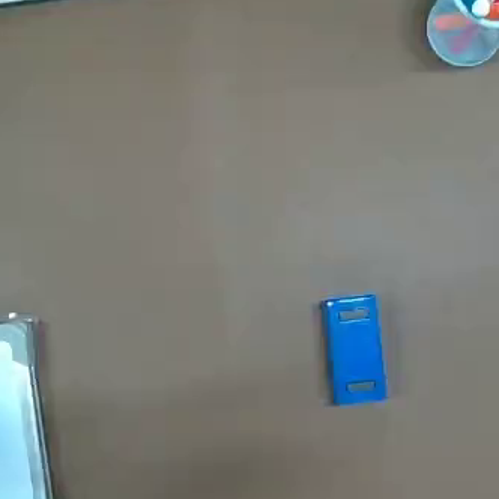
How long would the blue eraser located at (x=350, y=319) be if I held it up to a ruler? Round it.

0.11 m end to end.

Would you mind estimating how wide the blue eraser located at (x=350, y=319) is? Round it.

Maybe 0.05 m.

